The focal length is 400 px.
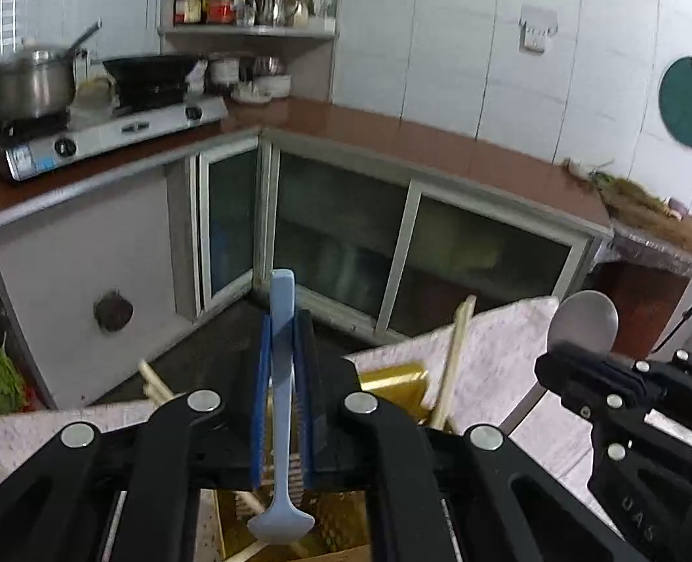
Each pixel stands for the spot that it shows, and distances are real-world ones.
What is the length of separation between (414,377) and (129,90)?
3.894 ft

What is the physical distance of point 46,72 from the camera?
655mm

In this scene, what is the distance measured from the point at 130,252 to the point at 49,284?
0.914 ft

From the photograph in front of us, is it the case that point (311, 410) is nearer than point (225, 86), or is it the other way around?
point (311, 410)

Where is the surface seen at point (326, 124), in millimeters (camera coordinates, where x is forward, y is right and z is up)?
(1339, -60, 541)

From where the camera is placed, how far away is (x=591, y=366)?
160 mm

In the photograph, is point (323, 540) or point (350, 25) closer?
point (323, 540)

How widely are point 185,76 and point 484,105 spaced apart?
1115 millimetres

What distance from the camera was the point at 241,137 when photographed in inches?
45.93

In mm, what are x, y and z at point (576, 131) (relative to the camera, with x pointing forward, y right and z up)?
(1306, 917, 527)

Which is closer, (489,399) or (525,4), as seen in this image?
(489,399)

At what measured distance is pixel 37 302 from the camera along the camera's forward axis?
772 millimetres

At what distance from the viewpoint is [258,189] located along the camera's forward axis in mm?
1356

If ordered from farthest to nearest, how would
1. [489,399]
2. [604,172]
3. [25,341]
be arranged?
1. [604,172]
2. [25,341]
3. [489,399]

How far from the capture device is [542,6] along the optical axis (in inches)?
44.34

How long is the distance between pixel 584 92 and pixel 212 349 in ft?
5.467

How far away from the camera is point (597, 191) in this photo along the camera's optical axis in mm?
1179

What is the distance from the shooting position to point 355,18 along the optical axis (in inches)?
57.35

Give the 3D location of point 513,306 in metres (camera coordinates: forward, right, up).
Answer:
(0.589, 0.260, -0.045)

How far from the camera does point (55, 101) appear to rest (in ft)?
2.355

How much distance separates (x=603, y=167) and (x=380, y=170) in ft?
3.070

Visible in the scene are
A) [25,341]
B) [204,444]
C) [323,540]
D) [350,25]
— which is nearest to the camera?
[204,444]

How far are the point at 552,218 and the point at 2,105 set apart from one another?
4.623ft
